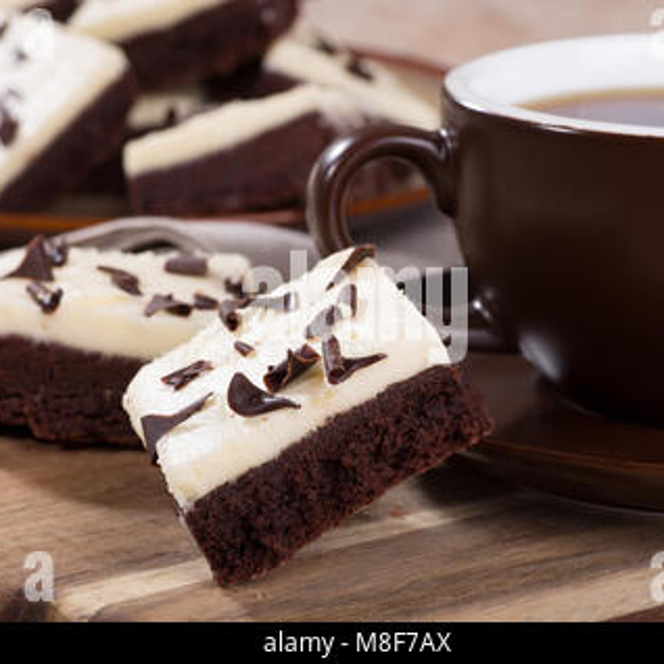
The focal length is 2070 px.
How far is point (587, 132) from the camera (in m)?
0.355
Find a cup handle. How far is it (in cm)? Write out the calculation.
Pixel: (431, 170)
Opposite edges: (339, 138), (512, 349)
Size in the image = √((512 - 339)² + (349 - 138)²) = 273 px
True size ≈ 5.1 cm
Distance from the camera = focal length × true size / size in the image = 2070 × 5.1 / 273 = 38.7 cm
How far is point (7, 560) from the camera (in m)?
0.350
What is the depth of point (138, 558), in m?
0.350
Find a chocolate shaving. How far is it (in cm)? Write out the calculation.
Pixel: (253, 399)
Opposite edges: (228, 391), (297, 408)
Size in the image = √((297 - 228)² + (408 - 391)²) = 71 px
True size ≈ 1.2 cm
Distance from the camera = focal length × true size / size in the image = 2070 × 1.2 / 71 = 35.0 cm
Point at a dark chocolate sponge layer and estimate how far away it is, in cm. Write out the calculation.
Pixel: (335, 472)
Opposite edges: (203, 552), (472, 391)
Size in the image = √((472 - 203)² + (552 - 391)²) = 313 px
True size ≈ 5.3 cm
Distance from the camera = focal length × true size / size in the image = 2070 × 5.3 / 313 = 35.1 cm
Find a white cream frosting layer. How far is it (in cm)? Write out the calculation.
Pixel: (270, 339)
Opposite edges: (157, 447), (412, 305)
Size in the image = √((412 - 157)² + (447 - 305)²) = 292 px
True size ≈ 4.9 cm
Distance from the camera = focal length × true size / size in the image = 2070 × 4.9 / 292 = 34.7 cm
